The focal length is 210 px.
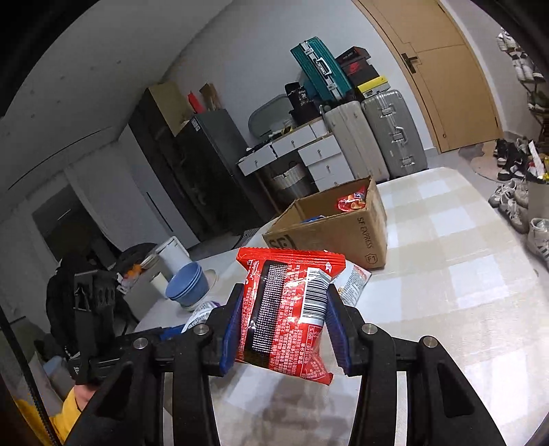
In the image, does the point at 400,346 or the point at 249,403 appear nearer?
the point at 400,346

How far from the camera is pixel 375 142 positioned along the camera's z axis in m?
1.461

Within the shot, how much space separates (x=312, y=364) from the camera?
0.308ft

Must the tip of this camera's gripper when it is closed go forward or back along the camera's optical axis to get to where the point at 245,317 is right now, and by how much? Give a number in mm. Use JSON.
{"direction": "back", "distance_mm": 26}

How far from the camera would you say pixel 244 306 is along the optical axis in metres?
0.106

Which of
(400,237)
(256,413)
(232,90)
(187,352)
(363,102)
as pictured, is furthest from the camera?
(232,90)

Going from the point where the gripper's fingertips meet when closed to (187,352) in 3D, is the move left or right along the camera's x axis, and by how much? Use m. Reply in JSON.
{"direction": "left", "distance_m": 0.035}

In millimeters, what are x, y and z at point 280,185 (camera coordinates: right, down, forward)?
(-32, -518, 2037)

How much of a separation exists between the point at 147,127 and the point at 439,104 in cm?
361.3

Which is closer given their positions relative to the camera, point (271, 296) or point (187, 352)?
point (187, 352)

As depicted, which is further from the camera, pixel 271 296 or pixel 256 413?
pixel 256 413

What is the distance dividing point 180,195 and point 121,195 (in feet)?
4.246

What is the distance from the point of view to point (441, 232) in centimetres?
29.5

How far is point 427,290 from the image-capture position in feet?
0.749

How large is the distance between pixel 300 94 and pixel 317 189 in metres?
0.971

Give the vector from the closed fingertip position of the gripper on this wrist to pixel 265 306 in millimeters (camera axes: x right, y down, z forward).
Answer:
(-11, -1, -25)

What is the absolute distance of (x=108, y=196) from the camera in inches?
101.08

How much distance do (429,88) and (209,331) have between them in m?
2.458

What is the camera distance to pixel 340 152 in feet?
5.377

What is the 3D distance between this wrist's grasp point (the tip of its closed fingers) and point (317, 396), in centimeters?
16.0

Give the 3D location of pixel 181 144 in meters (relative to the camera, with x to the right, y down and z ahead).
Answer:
(-1.223, -1.117, 2.127)

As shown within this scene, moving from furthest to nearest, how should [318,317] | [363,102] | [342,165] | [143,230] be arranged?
[143,230] → [342,165] → [363,102] → [318,317]

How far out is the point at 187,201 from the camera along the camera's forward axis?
2.753 meters

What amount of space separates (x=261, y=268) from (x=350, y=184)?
14.09 inches

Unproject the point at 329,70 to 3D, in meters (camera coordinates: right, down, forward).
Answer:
(0.372, -1.352, 1.270)

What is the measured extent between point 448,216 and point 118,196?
3.997 metres

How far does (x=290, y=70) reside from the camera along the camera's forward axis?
1715 mm
